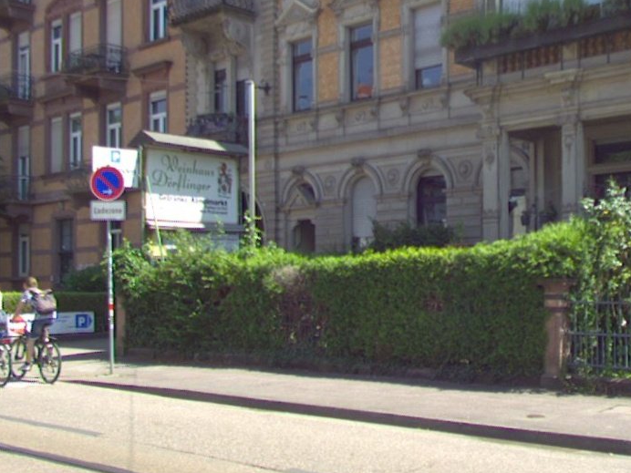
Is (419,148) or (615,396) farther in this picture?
(419,148)

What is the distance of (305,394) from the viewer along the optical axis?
12079mm

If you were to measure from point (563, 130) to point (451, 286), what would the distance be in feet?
16.3

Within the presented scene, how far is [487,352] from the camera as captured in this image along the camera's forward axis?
504 inches

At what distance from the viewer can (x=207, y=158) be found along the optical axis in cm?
2097

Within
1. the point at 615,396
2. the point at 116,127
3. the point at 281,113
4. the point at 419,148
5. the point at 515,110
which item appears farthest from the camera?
the point at 116,127

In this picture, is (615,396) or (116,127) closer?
(615,396)

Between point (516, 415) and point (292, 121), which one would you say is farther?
point (292, 121)

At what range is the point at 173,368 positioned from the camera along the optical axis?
15.8 m

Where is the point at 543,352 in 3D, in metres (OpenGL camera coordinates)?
(3.12, -1.54, -12.15)

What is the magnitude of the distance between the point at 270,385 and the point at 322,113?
40.2 ft

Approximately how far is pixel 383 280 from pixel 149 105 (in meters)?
17.8

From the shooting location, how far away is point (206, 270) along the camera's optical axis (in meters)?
17.4

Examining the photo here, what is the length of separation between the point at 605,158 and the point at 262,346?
25.6 feet

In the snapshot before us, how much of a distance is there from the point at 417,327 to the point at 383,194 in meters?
9.06

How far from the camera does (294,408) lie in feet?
38.1

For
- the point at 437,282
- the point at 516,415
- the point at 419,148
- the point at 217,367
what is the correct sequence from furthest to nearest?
the point at 419,148, the point at 217,367, the point at 437,282, the point at 516,415

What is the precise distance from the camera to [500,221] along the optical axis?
17583 millimetres

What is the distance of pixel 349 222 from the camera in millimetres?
23541

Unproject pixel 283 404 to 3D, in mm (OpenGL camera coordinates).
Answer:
(-412, -2155, -11995)

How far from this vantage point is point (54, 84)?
34.2 metres

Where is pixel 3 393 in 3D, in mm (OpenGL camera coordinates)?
(-4341, -2144, -13086)

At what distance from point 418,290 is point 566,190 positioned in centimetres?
650
